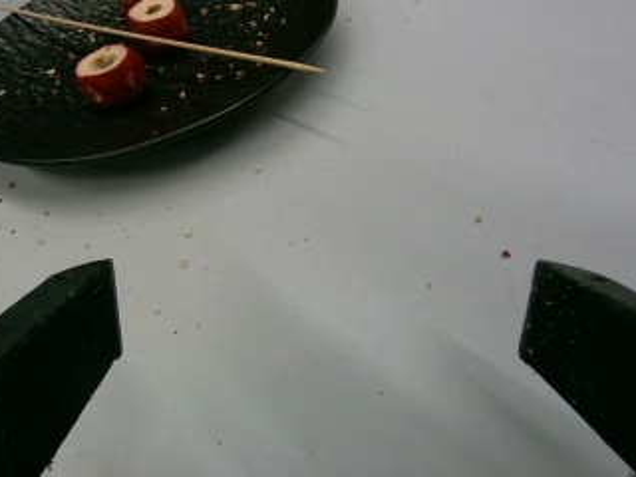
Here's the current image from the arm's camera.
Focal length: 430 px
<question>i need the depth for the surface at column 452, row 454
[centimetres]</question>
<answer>Approximately 10.9 cm.</answer>
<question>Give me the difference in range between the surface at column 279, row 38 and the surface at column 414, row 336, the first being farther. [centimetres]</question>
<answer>8.1 cm, approximately.</answer>
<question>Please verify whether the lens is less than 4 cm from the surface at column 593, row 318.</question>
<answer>no</answer>
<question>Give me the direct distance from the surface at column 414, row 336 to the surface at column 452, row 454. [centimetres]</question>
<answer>About 3.2 cm, straight-line.</answer>
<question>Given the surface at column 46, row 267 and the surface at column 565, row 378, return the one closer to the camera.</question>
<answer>Pretty sure it's the surface at column 565, row 378.</answer>
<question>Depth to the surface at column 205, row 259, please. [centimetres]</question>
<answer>Estimated at 15.2 cm.</answer>
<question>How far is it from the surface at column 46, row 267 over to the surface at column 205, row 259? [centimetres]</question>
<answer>Looks like 6.5 cm.</answer>
